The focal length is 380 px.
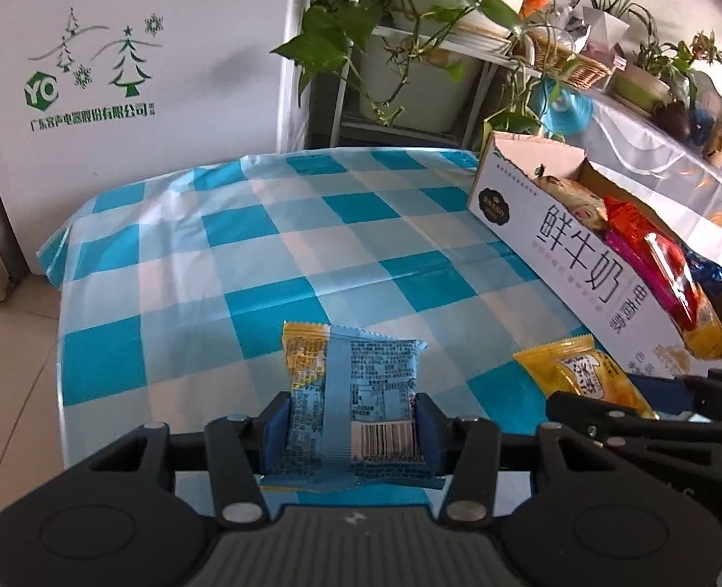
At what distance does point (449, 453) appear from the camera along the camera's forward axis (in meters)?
0.097

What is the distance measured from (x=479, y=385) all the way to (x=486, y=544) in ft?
0.561

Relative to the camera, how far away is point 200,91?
1.157ft

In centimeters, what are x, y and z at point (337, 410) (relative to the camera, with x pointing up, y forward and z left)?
(-4.3, 13.6, 0.9)

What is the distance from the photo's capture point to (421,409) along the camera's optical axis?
126mm

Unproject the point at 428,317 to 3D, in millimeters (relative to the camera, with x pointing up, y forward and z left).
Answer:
(-15, 245, -44)

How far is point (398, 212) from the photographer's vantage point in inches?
13.65

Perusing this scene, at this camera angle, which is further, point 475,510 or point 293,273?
point 293,273

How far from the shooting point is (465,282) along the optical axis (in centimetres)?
27.8

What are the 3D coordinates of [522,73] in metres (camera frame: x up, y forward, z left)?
(0.257, 0.360, -0.187)

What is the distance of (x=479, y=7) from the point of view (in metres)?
0.299

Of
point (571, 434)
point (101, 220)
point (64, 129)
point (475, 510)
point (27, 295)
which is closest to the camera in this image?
point (475, 510)

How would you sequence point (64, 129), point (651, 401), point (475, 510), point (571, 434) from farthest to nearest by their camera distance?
1. point (64, 129)
2. point (651, 401)
3. point (571, 434)
4. point (475, 510)

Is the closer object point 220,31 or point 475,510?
point 475,510

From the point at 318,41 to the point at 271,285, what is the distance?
23.7cm

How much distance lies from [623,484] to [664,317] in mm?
209

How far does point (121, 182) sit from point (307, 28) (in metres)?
0.311

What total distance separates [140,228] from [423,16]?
377 millimetres

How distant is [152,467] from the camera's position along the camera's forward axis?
6.8cm

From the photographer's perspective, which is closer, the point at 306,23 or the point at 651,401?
the point at 651,401

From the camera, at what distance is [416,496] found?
0.515 ft

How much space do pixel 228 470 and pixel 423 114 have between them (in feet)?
2.322

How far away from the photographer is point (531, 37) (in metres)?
0.456
